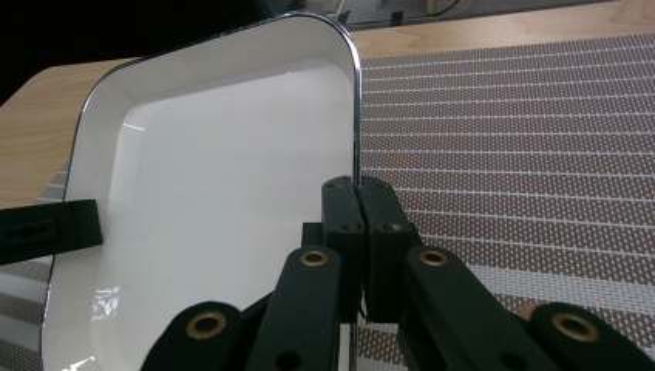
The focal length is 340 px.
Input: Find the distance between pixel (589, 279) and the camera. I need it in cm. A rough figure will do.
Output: approximately 13 cm
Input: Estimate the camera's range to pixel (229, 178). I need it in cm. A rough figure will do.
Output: approximately 16 cm
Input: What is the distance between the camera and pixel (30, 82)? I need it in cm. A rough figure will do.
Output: approximately 39 cm
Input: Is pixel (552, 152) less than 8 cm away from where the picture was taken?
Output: nope
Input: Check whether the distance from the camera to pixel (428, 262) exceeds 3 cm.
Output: yep
